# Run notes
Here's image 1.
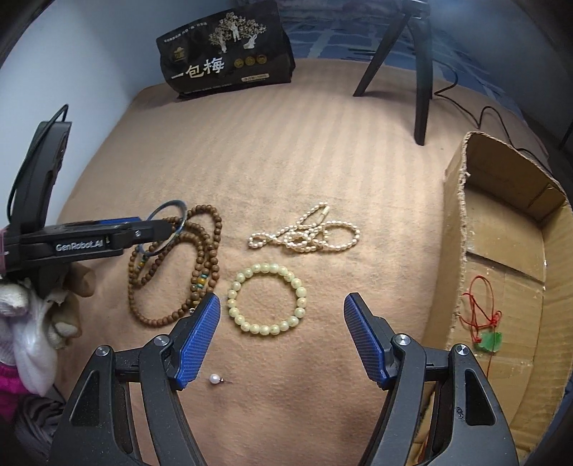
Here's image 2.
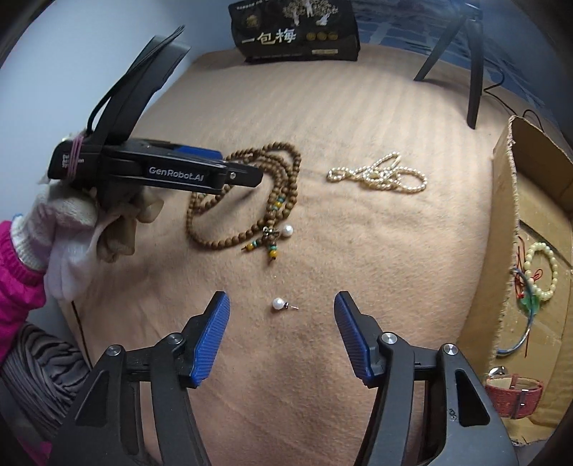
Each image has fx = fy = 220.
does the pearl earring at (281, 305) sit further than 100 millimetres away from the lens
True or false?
True.
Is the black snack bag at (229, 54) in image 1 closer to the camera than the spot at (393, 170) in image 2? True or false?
False.
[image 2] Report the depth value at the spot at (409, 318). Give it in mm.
~130 millimetres.
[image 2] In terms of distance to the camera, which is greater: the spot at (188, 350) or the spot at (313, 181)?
The spot at (313, 181).
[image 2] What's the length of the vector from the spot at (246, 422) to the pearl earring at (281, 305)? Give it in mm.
~104 millimetres.
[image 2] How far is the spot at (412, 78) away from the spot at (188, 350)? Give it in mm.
~413 millimetres.
